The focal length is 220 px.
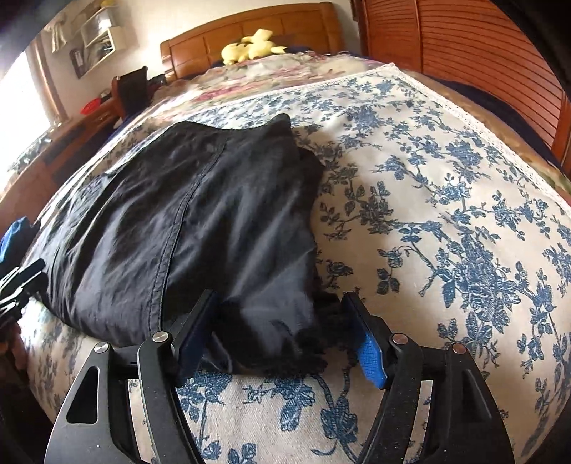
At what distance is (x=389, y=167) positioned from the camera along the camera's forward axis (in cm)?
20.5

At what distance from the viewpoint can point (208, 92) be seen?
2.791 ft

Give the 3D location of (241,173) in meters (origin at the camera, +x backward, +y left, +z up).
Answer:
(-0.174, 0.030, 0.052)

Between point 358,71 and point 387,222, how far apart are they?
0.590 metres

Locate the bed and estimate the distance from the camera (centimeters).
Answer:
(446, 231), 13.5 centimeters

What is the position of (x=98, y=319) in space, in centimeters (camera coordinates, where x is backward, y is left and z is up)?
(-10.4, 12.3, -5.7)

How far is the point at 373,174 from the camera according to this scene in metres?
0.204

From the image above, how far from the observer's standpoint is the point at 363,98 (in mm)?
362

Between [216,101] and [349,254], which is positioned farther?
[216,101]

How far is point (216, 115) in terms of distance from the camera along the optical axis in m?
0.489

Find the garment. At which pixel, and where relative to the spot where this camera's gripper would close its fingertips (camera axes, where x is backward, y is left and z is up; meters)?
(186, 228), offset (-0.016, 0.066, 0.042)

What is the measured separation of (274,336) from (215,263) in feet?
0.193

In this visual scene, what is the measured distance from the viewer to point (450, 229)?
13.5cm

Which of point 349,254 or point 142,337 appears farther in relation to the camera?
point 349,254

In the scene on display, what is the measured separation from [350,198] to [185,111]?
741 millimetres

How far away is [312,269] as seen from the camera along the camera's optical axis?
112 millimetres

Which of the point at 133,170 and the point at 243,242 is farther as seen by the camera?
the point at 133,170

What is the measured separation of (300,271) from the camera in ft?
0.364

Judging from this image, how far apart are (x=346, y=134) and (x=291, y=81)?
495mm
